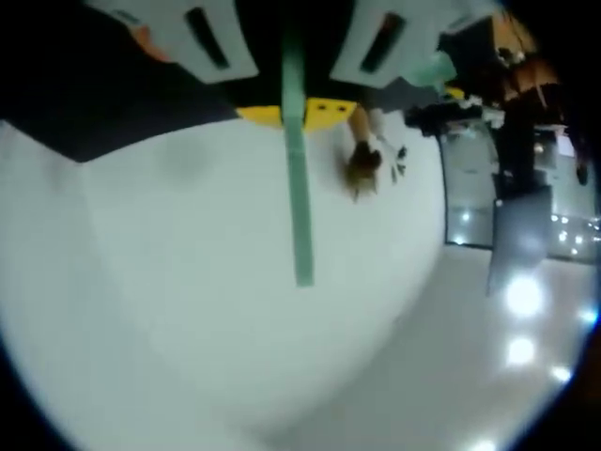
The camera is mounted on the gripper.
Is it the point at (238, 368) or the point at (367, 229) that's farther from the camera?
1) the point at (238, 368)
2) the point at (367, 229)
2) the point at (367, 229)
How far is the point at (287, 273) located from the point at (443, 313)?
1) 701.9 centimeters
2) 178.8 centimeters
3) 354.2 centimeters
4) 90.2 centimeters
2) 178.8 centimeters
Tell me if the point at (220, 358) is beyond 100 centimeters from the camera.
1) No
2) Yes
1) No
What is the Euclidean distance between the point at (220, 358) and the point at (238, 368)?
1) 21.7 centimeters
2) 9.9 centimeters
2) 9.9 centimeters
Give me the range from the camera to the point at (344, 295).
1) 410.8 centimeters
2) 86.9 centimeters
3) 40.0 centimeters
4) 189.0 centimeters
2) 86.9 centimeters
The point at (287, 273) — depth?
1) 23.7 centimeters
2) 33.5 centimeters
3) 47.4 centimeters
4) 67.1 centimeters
4) 67.1 centimeters
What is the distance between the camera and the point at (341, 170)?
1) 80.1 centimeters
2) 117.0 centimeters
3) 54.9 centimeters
1) 80.1 centimeters
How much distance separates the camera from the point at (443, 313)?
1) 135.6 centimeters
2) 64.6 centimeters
1) 135.6 centimeters
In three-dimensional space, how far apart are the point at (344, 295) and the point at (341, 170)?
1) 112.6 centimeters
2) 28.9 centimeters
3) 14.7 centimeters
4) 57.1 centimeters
4) 57.1 centimeters
